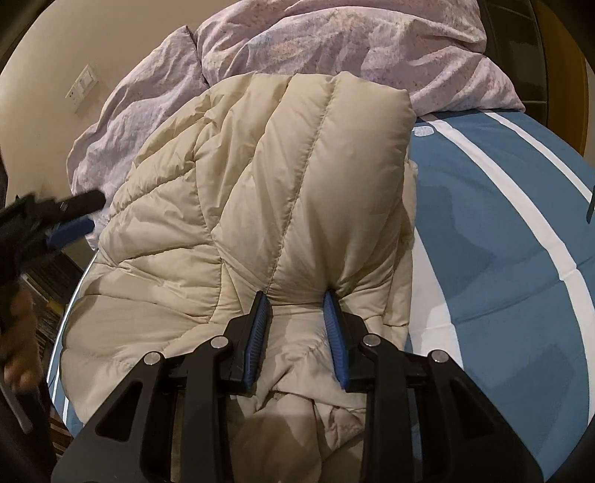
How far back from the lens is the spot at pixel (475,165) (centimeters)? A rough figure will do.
It's roughly 18 cm from the lens.
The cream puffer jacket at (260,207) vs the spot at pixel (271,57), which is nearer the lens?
It's the cream puffer jacket at (260,207).
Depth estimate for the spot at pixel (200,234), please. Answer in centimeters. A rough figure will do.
Approximately 13 cm.
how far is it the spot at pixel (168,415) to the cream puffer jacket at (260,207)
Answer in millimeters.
Approximately 90 mm.
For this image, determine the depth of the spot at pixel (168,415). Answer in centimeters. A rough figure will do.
5 cm, roughly.
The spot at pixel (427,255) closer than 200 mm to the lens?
Yes.
